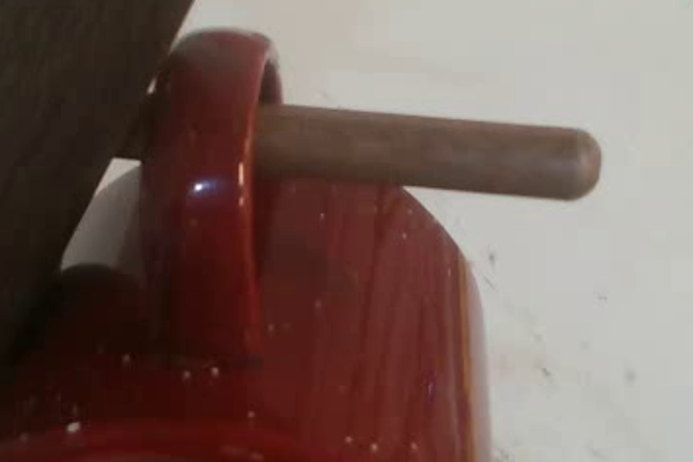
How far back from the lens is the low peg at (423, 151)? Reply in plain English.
About 161 millimeters from the camera.
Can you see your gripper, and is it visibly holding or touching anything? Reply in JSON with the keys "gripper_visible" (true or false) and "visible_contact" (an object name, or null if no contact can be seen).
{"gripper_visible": false, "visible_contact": null}
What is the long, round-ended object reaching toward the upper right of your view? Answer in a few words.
a brown wooden peg
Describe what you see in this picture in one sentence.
A close-up shows a glossy red mug with a brown wooden peg passing through its handle, next to a dark wooden post and in front of a pale surface.
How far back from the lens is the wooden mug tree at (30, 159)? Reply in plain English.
Roughly 158 millimeters from the viewpoint.
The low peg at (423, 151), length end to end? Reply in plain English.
Around 46 millimeters, longest side.
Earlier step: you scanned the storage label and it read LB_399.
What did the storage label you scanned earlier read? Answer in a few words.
LB_399
